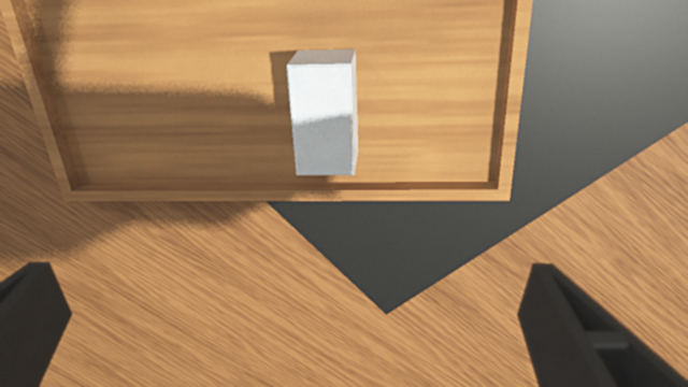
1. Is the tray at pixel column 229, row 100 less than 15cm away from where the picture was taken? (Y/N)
N
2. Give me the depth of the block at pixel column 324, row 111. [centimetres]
22.3
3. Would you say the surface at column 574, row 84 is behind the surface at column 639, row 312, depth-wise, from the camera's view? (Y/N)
N
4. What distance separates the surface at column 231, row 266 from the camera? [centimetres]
31.1
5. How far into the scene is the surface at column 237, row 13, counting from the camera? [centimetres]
23.8
